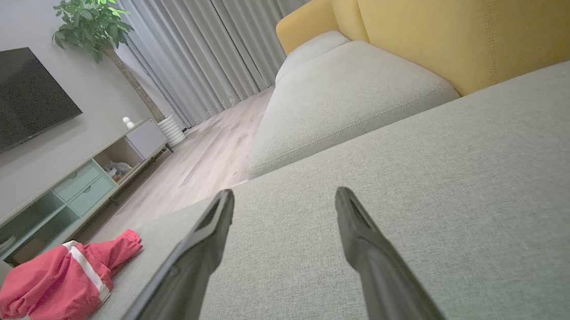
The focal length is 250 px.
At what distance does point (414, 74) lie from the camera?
0.641 m

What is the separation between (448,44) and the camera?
57.3 cm

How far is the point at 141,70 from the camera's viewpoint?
3.776 m

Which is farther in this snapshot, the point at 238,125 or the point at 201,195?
the point at 238,125

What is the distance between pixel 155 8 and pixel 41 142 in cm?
233.6

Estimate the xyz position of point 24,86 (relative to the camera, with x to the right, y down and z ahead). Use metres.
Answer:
(-2.262, -0.645, 2.088)

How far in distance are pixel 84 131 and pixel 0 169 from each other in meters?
0.836

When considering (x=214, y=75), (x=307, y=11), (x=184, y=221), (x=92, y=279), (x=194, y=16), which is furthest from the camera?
(x=214, y=75)

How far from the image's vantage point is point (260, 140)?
30.07 inches

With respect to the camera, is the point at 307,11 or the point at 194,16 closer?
the point at 307,11

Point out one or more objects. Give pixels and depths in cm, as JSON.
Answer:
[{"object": "garment", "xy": [64, 280], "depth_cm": 37.7}, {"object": "TV cabinet", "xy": [72, 186], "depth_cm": 192.3}]

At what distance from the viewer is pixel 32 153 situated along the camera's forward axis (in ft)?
6.658

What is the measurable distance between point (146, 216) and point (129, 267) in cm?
150.3

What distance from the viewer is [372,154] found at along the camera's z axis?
375 millimetres

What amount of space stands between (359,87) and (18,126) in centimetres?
267.1

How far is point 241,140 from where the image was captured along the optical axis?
7.098 ft

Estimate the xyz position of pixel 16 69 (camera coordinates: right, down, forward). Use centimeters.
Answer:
(-233.4, -79.7, 208.0)

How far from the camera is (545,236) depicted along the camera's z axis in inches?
7.04
